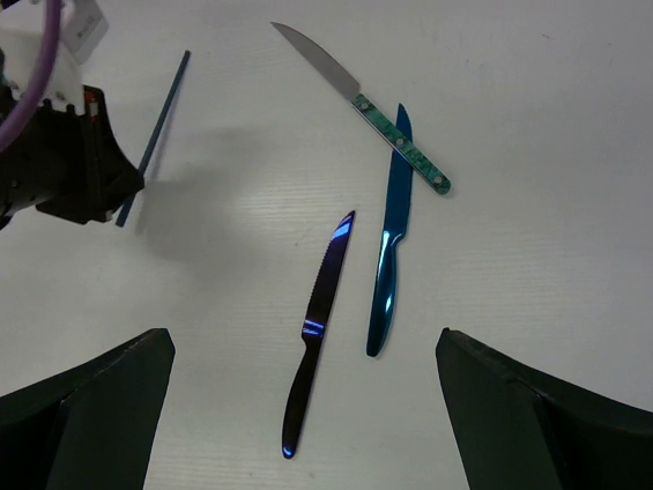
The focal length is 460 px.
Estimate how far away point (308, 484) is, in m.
0.376
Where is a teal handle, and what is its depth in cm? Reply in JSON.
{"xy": [383, 126], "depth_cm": 38.2}
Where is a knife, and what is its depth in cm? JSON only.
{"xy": [326, 282], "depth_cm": 38.7}
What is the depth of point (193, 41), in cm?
44.7
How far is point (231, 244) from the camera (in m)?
0.415
